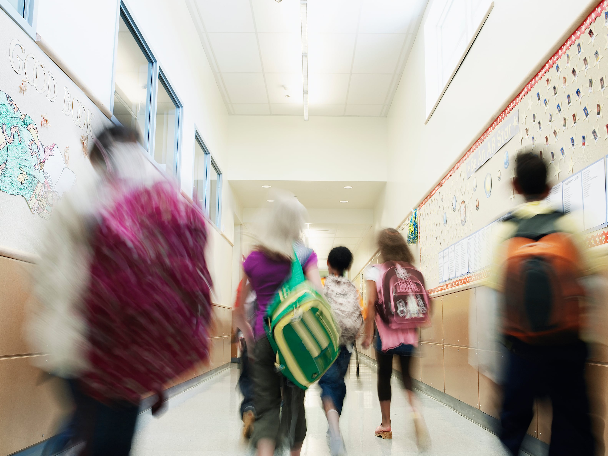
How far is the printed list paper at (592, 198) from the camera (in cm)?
240.0
